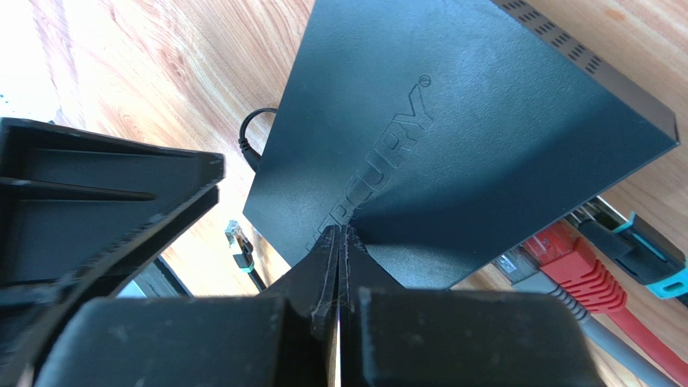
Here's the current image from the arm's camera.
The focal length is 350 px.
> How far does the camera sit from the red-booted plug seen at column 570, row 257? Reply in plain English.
From the lens, the red-booted plug seen at column 570, row 257 is about 0.102 m away.
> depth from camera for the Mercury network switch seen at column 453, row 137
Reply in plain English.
The Mercury network switch seen at column 453, row 137 lies at roughly 0.100 m from the camera.
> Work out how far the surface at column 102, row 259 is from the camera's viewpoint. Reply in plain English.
The camera is separated from the surface at column 102, row 259 by 0.130 m.
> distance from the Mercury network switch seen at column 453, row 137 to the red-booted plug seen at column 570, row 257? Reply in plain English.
Straight-line distance, the Mercury network switch seen at column 453, row 137 to the red-booted plug seen at column 570, row 257: 0.050 m.
